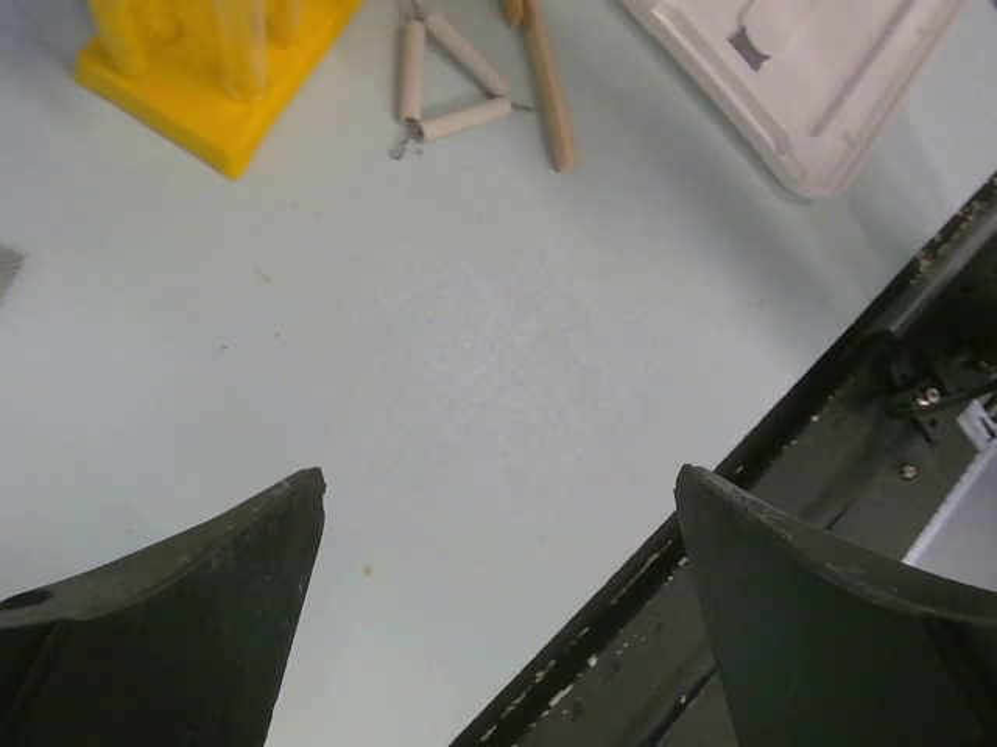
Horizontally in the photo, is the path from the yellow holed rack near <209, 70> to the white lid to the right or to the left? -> right
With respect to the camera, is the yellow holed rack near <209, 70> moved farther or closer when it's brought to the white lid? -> farther
